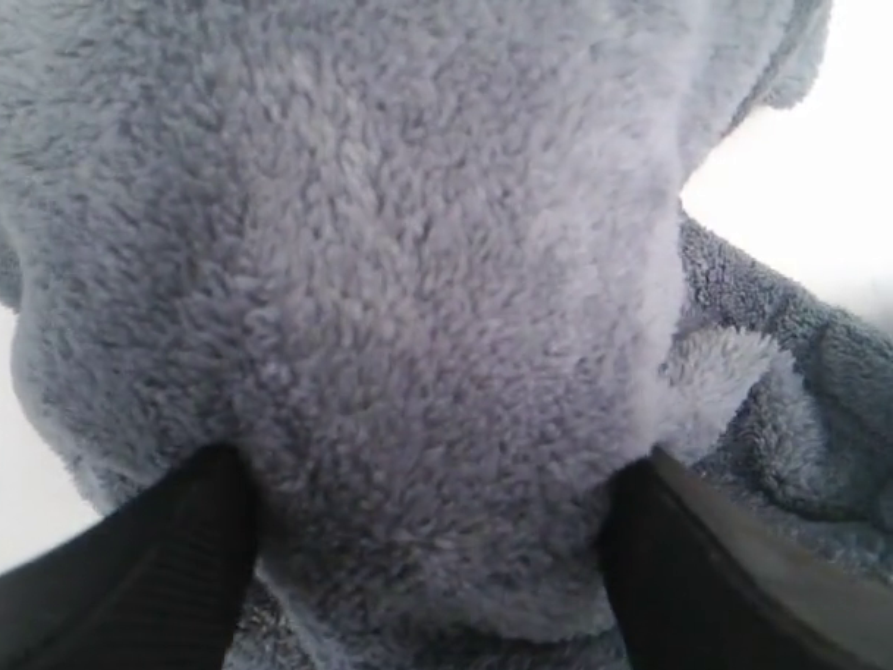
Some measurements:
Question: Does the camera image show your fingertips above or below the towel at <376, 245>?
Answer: below

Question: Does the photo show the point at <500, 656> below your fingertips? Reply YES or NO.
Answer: YES

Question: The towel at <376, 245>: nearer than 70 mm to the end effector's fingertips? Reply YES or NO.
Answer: YES

